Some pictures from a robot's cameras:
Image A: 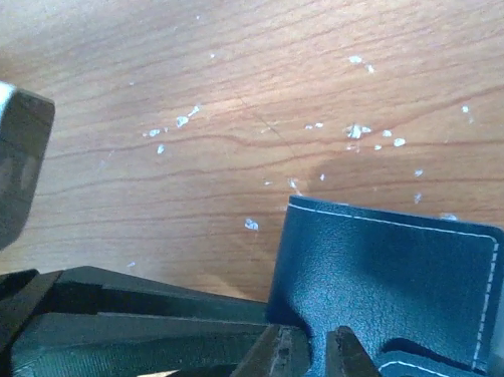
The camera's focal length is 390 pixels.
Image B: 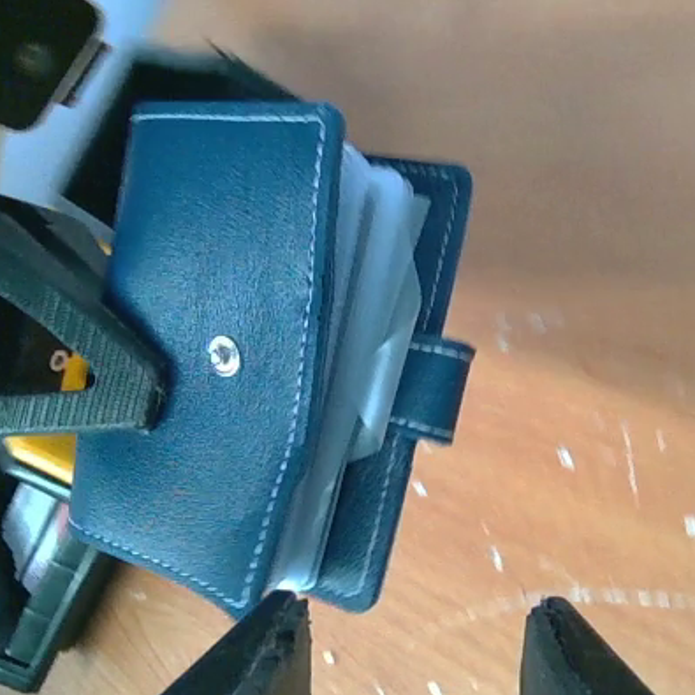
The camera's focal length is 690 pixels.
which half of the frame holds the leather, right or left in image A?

right

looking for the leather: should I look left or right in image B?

left

